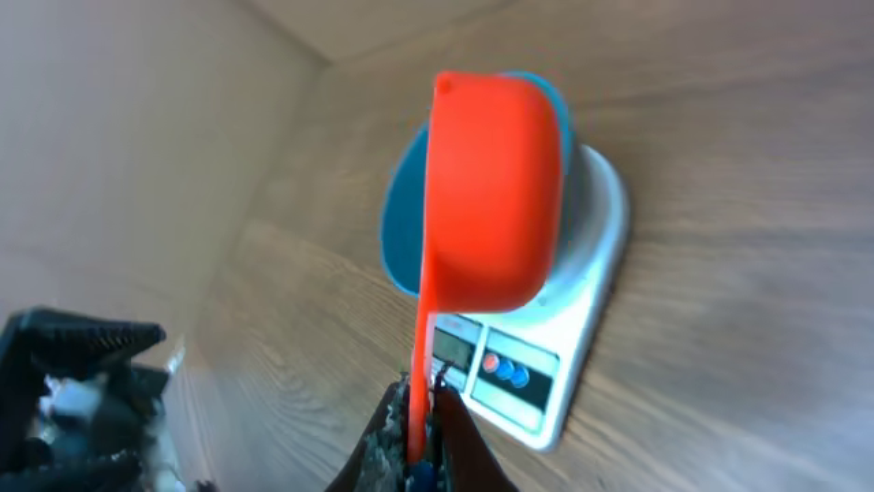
- L/R of the white scale at pixel <516, 350> w.r.t. gripper: right
- the scoop at pixel <493, 172> left or right of hand: right
- TCP to the white scale at pixel <516, 350> along tool axis: 7.3 inches
- gripper advance to level with the scoop at pixel <493, 172>: 0.6 inches
- wrist cam up-down from the gripper axis to the scoop at pixel <493, 172>: 1.9 inches up
